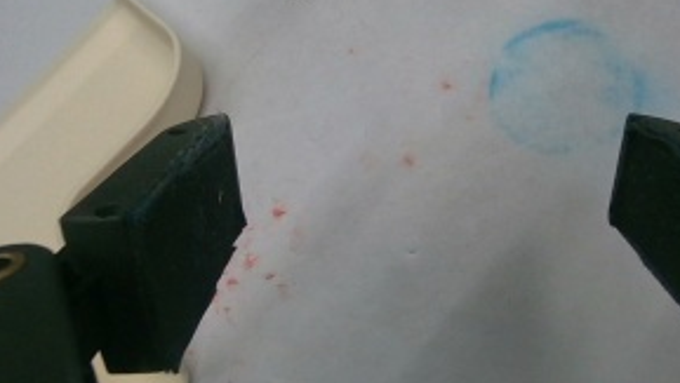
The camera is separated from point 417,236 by 14.7 centimeters.
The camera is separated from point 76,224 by 7.4 centimeters.
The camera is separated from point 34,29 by 27.5 centimeters.
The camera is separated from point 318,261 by 15.6 centimeters.
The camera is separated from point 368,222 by 15.5 centimeters.
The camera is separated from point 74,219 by 7.4 centimeters.
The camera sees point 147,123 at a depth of 18.2 centimeters.
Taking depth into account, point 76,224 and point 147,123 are 11.5 centimeters apart.
